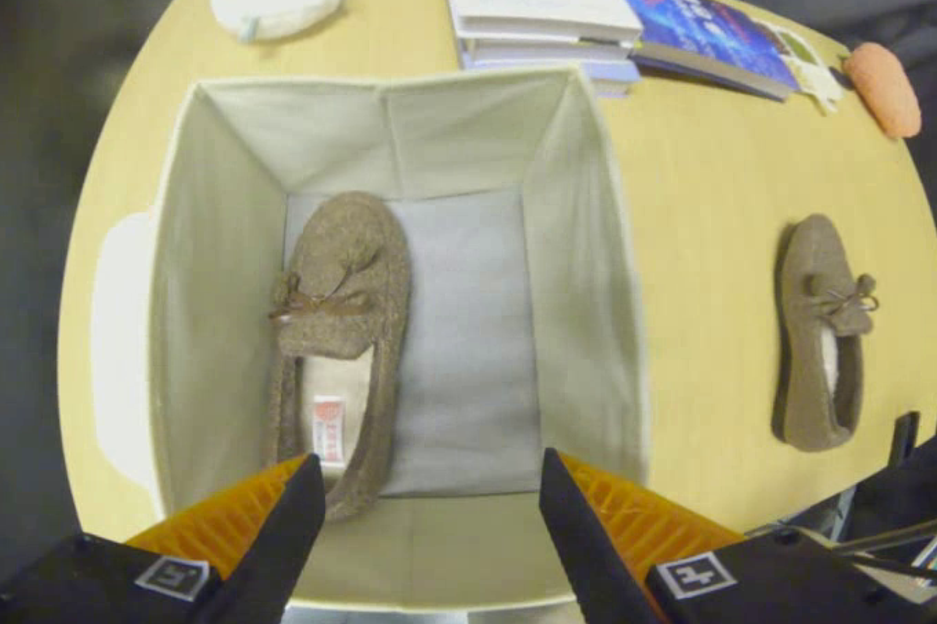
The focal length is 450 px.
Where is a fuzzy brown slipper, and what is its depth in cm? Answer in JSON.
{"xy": [341, 300], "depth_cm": 26.1}
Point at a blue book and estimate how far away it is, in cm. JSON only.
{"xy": [702, 39], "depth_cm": 33.5}
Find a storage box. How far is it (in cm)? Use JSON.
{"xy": [474, 146], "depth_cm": 25.0}
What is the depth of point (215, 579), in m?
0.063
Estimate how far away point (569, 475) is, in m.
0.121
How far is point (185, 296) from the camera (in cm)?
17.4
